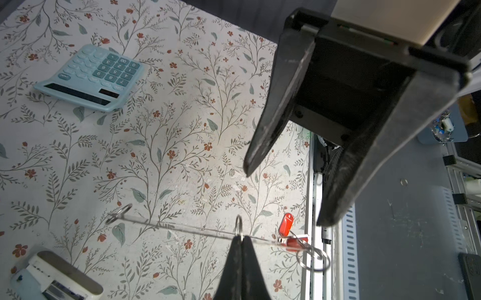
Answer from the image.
Quick check: fingertips to the red key @ (288, 220), along the approach axis, how far in cm? Answer: 20.1 cm.
What's the distance between the gripper's fingertips and the calculator in cm? Answer: 40.2 cm, roughly.
Checking alignment with the red key @ (288, 220): does the arm go left or right? Answer: right
